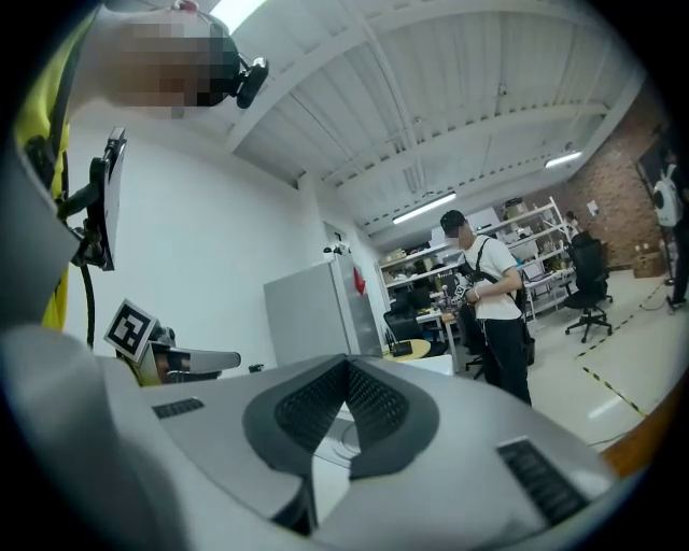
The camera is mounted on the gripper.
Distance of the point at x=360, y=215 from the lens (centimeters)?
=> approx. 333.7 cm
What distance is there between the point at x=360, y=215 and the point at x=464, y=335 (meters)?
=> approx. 2.843 m
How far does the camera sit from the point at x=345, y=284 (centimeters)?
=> approx. 80.0 cm
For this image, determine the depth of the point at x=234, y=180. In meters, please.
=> approx. 1.115 m
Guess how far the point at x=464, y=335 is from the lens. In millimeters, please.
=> approx. 1487 mm
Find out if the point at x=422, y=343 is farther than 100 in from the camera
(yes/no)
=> no
